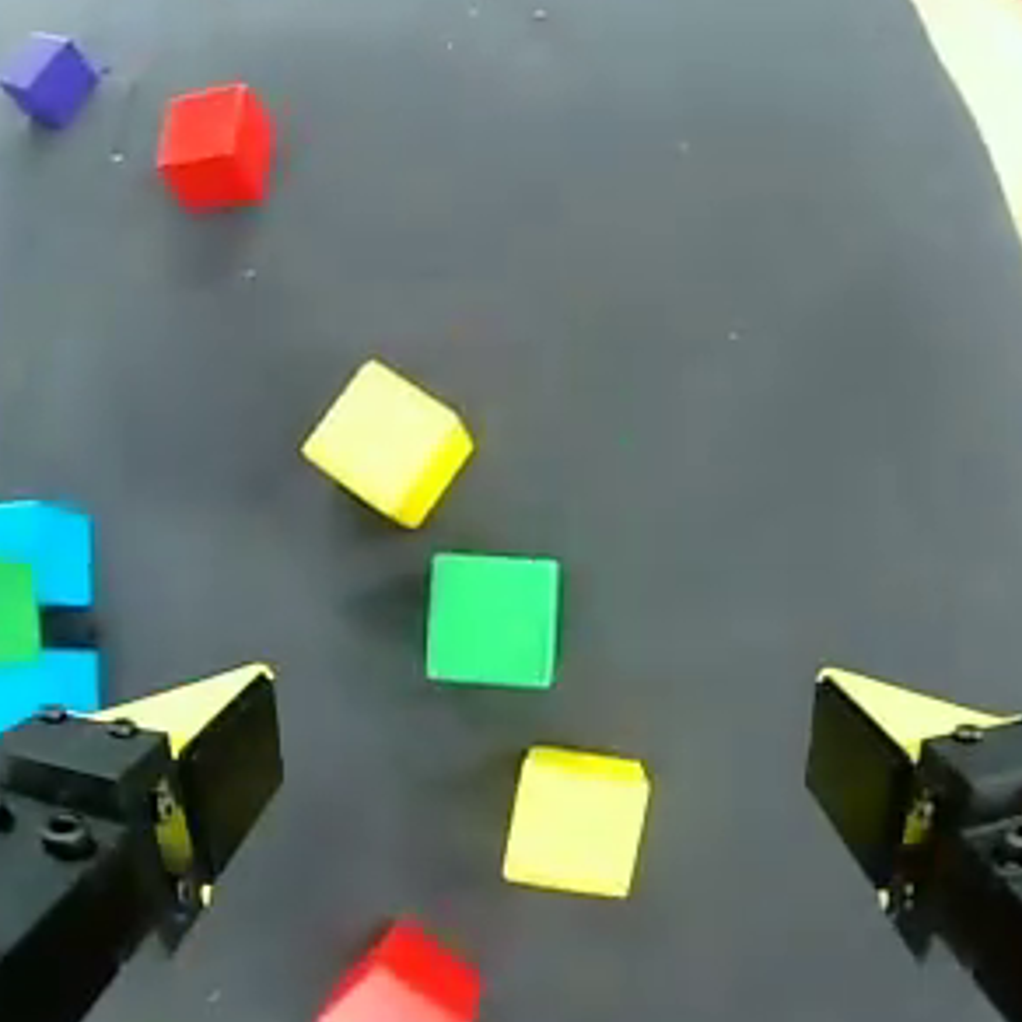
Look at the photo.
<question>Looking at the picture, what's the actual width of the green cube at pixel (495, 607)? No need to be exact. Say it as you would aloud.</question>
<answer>Thirty millimetres.</answer>
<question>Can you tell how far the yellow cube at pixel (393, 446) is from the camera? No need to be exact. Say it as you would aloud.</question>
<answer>One hundred eighty-one millimetres.</answer>
